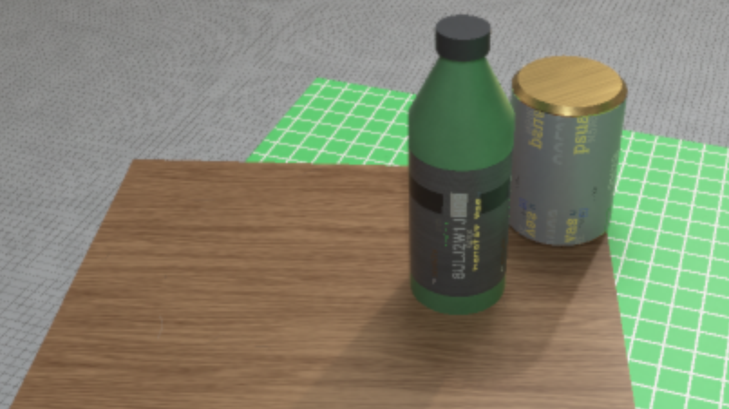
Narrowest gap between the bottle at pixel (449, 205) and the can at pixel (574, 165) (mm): 31
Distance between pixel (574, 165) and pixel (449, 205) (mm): 102
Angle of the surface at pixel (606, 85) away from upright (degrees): 90
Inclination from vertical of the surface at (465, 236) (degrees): 0
